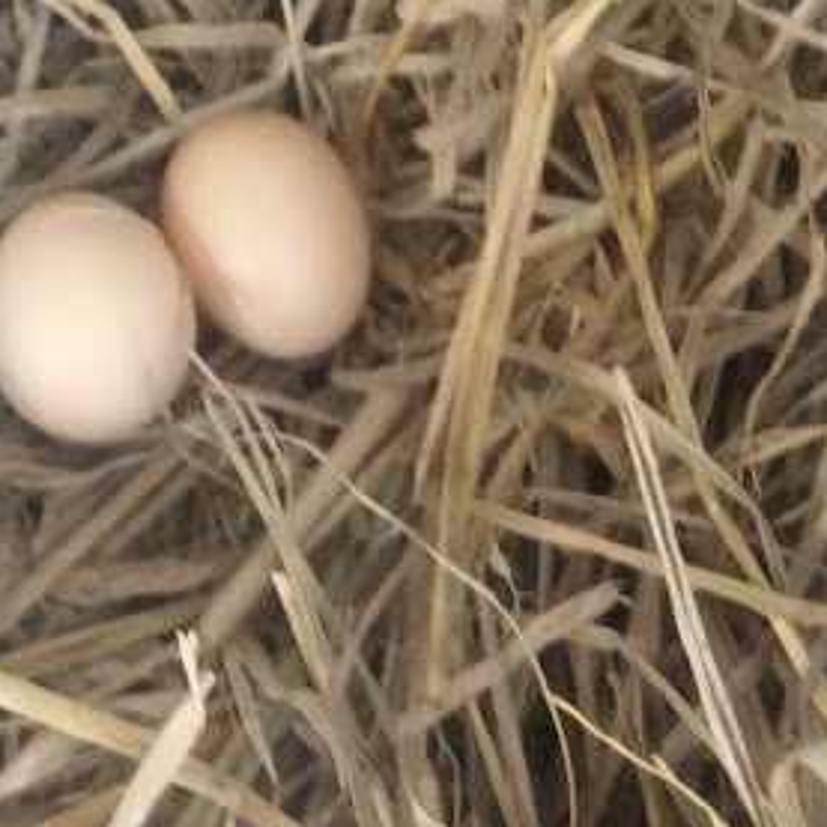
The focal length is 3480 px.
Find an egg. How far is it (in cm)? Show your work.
Location: (85, 317)
Edges: (64, 195), (108, 443)
Apparent size = sqrt((108 - 64)^2 + (443 - 195)^2) = 252 px
Real size ≈ 5.0 cm
Depth = focal length * real size / apparent size = 3480 * 5.0 / 252 = 69.0 cm
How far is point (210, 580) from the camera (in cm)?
70.3
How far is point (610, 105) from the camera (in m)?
0.724
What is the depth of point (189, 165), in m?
0.708
